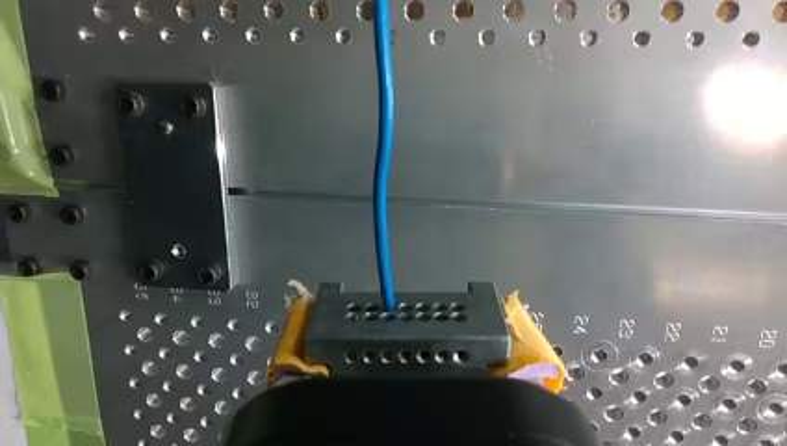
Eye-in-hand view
**Question:** how long the black bolted plate in real life
Tell me briefly.
**Answer:** I'd put the black bolted plate at 9.7 cm.

